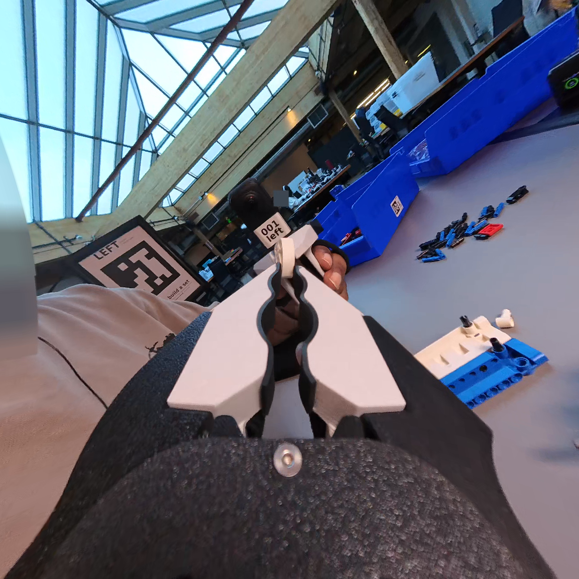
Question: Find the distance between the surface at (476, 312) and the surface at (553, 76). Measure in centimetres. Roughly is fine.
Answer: 47 cm.

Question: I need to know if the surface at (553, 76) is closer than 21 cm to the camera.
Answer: No.

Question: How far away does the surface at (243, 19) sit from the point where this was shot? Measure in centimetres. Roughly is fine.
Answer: 479 cm.

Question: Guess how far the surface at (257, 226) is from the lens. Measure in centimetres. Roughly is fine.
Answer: 30 cm.

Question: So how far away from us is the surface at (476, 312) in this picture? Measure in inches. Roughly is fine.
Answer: 8 in.

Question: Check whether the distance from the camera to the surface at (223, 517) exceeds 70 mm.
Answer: No.

